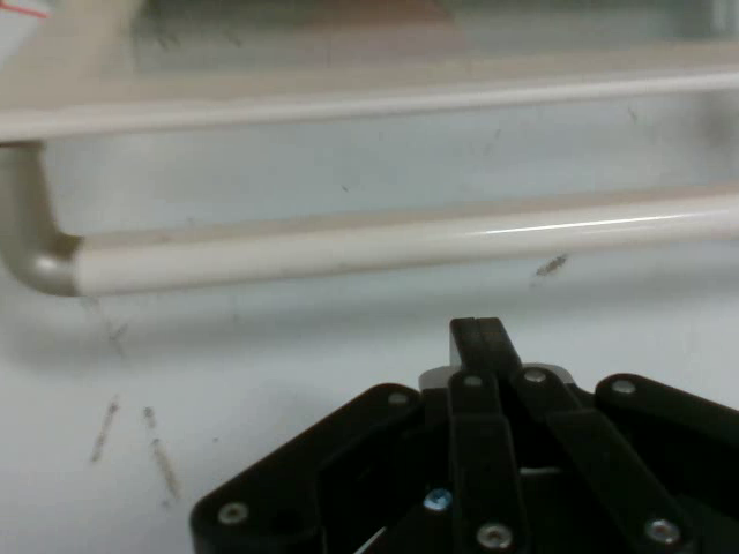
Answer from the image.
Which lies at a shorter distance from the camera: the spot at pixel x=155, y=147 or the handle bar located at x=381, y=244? The handle bar located at x=381, y=244
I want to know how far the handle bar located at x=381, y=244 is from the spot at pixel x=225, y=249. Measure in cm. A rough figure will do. Roughly 5 cm
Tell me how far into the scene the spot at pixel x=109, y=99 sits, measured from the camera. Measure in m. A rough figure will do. Roughly 0.21 m
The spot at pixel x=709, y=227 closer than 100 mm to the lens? Nope
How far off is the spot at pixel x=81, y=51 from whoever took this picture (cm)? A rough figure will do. Roughly 25 cm
